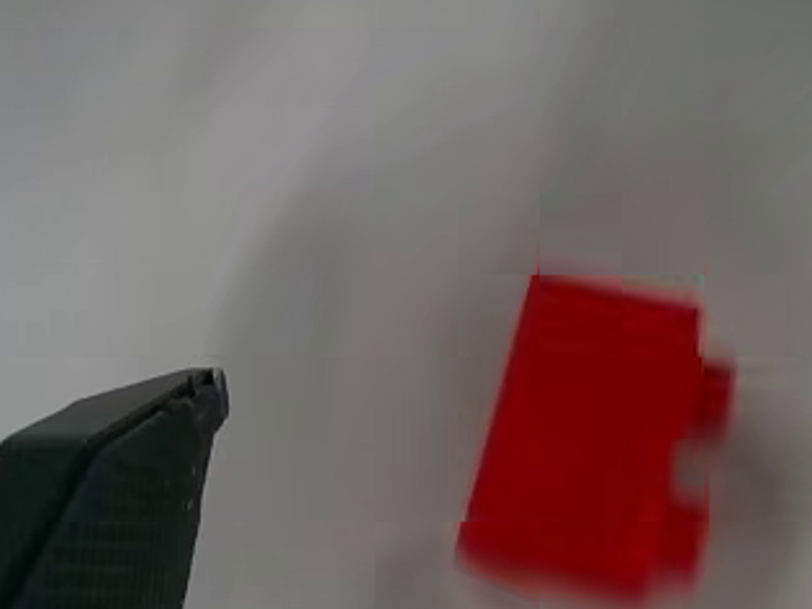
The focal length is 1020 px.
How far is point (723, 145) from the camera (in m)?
0.14
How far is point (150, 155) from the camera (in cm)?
14.7
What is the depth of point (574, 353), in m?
0.11
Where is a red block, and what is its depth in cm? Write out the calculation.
Location: (592, 435)
Endpoints: (570, 591), (631, 289)
Size in pixels = sqrt((631 - 570)^2 + (591 - 289)^2) = 308 px
Actual size ≈ 3.3 cm
Distance = focal length * actual size / size in pixels = 1020 * 3.3 / 308 = 10.9 cm
